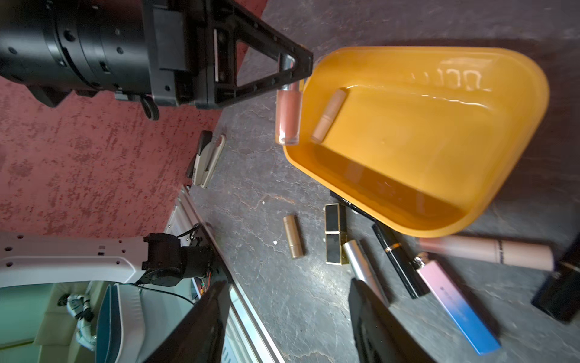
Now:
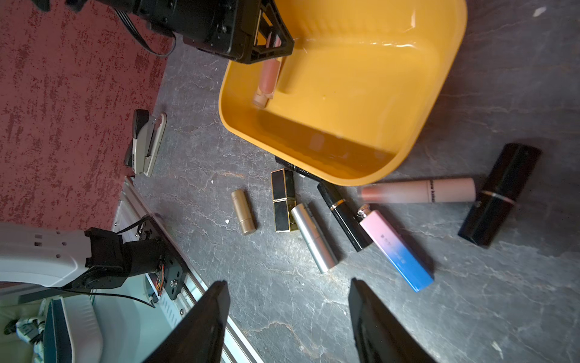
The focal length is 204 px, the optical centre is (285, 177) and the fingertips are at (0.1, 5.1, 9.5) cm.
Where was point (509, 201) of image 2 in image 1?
out of view
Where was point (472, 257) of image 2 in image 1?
[547, 330]
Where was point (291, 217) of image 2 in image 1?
[343, 251]
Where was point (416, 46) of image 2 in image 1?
[486, 106]
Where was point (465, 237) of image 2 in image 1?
[539, 306]
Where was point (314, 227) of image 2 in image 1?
[366, 265]
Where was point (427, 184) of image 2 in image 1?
[495, 244]
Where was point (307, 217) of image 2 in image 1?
[360, 254]
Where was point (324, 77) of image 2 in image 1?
[383, 123]
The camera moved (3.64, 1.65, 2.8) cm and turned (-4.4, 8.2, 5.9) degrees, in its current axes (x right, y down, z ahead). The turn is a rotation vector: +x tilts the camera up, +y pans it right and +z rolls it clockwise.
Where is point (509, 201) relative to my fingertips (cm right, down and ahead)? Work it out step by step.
Match in image 1: out of view, so can't triangulate
Depth by eye ≈ 15.2 cm
Right of the camera = (x − centre x) × depth ÷ focal length = (509 − 285) × 15.2 ÷ 204 = 16.7 cm
Down from the camera = (y − centre y) × depth ÷ focal length = (201 − 177) × 15.2 ÷ 204 = 1.8 cm
From the fingertips = (right, down, depth) − fingertips = (16.7, 1.8, 15.2) − (0.1, 5.1, 9.5) = (16.6, -3.3, 5.7) cm
Between the fingers? no
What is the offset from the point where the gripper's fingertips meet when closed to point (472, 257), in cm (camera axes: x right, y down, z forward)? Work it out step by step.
Match in image 1: (547, 330)
Lens distortion: small, but non-square pixels can throw off triangulation
Depth by eye ≈ 17.1 cm
Right of the camera ≈ 15.7 cm
Down from the camera ≈ 6.3 cm
From the fingertips = (right, down, depth) − fingertips = (15.7, 6.3, 17.1) − (0.1, 5.1, 9.5) = (15.6, 1.2, 7.6) cm
Between the fingers? no
